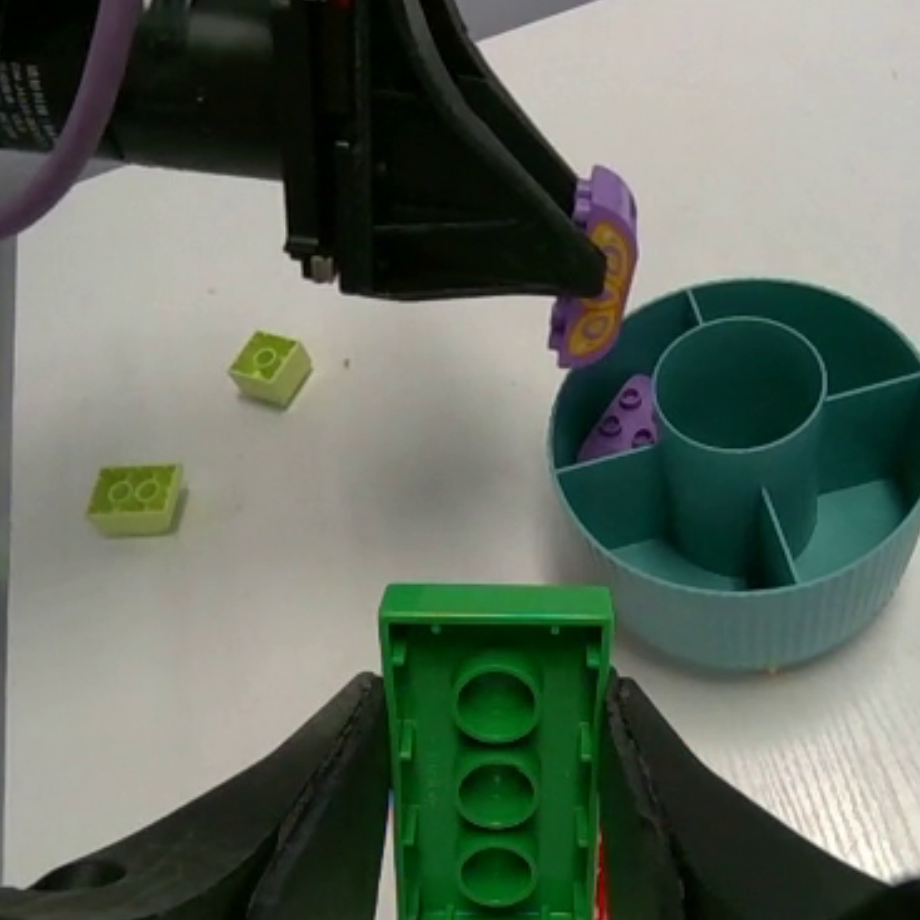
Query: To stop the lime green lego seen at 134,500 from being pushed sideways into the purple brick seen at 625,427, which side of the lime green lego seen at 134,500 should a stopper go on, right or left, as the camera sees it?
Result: Right.
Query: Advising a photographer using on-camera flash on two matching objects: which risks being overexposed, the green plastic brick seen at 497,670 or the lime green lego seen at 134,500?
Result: The green plastic brick.
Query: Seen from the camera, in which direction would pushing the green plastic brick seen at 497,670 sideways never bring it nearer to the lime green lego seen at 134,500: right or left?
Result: Right.
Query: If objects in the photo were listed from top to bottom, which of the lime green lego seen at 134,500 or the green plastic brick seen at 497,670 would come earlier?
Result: The lime green lego.
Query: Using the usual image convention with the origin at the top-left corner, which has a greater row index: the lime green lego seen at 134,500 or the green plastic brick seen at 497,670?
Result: The green plastic brick.
